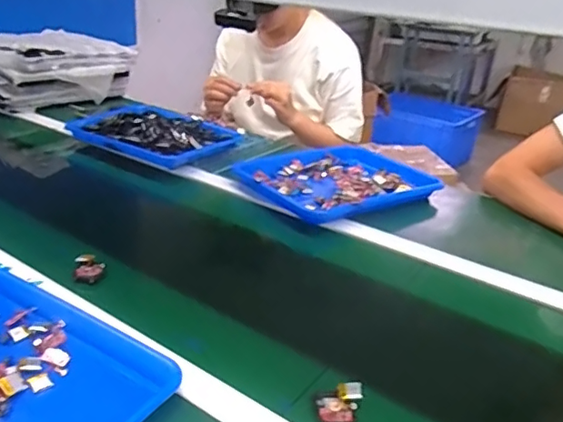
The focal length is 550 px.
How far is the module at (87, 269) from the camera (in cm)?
73.1
